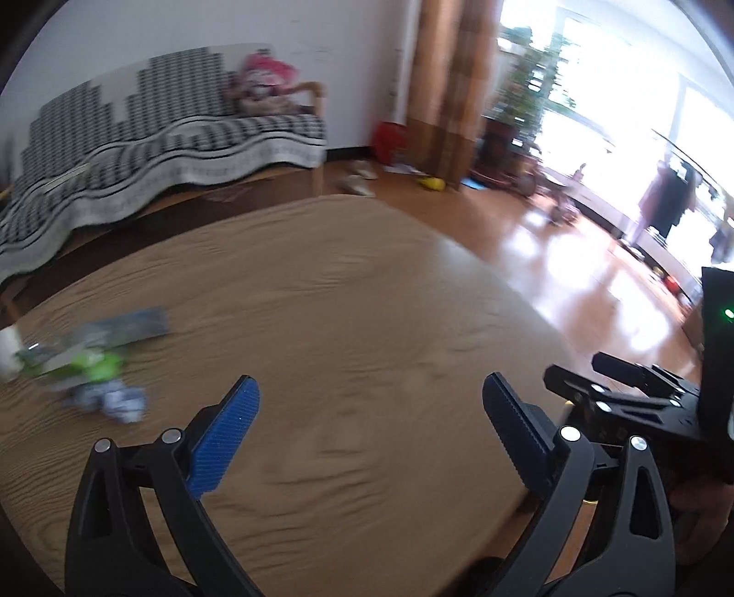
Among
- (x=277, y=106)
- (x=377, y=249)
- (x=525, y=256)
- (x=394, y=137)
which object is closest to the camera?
(x=377, y=249)

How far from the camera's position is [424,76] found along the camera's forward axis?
1600 millimetres

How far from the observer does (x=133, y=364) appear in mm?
206

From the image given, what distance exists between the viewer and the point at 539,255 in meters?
1.415

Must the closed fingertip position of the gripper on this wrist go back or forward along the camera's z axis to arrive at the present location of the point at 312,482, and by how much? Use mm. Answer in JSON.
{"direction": "forward", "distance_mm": 42}

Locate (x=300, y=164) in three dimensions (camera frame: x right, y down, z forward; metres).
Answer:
(-0.279, -0.553, 1.056)

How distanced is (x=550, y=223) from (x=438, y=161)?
3.348ft

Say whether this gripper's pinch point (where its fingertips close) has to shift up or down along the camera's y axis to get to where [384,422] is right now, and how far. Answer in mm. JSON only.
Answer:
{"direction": "down", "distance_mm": 68}

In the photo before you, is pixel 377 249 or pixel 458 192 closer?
pixel 377 249

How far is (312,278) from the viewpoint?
334 mm

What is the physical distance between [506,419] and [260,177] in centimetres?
112.9

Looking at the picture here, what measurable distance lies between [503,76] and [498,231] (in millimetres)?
1507

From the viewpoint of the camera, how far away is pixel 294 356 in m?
0.252

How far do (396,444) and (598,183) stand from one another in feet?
10.993

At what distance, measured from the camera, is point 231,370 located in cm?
22.9

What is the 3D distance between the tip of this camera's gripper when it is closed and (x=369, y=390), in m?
0.117

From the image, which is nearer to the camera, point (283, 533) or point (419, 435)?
point (283, 533)

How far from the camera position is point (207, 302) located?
0.926ft

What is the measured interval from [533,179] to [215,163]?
2478 millimetres

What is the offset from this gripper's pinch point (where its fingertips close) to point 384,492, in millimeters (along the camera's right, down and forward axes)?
(12, 109, 42)

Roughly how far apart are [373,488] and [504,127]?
252.8 cm

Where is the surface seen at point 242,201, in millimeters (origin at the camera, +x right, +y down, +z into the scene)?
(-704, -540, 1413)

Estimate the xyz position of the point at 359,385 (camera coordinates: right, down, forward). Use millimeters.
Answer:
(-7, 77, 239)

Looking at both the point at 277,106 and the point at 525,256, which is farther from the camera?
the point at 525,256

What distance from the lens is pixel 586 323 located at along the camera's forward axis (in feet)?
3.419

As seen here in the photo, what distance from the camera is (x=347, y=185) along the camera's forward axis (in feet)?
5.323

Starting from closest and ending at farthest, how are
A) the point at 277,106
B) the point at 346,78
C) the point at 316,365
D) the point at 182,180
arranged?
1. the point at 316,365
2. the point at 182,180
3. the point at 277,106
4. the point at 346,78
